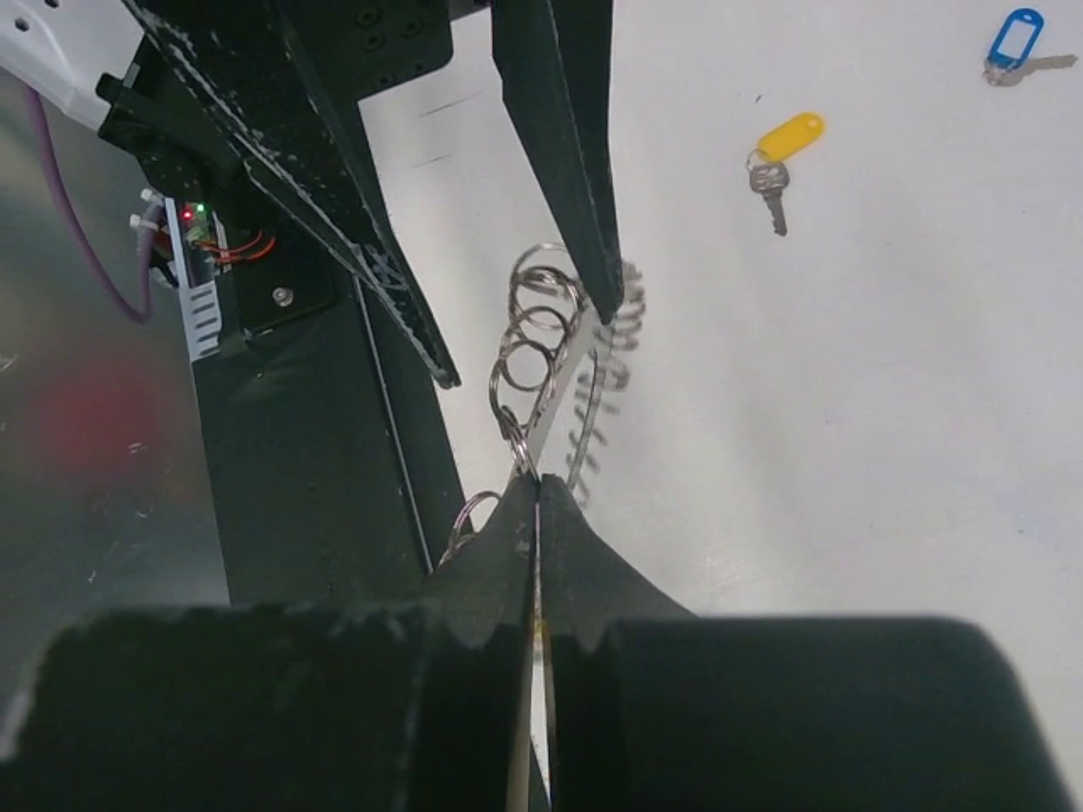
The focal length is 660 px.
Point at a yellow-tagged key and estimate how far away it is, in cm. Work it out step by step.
Pixel: (787, 139)
Endpoints: (763, 154), (820, 119)
Size in the image = sqrt((820 - 763)**2 + (154 - 119)**2) = 67 px
Actual size ~ 4.6 cm
Depth = focal length * actual size / size in the image = 660 * 4.6 / 67 = 45.3 cm
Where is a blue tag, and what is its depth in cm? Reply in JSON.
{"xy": [1009, 51], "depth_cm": 42.5}
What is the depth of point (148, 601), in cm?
43.3
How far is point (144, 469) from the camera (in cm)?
45.5
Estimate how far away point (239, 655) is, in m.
0.03
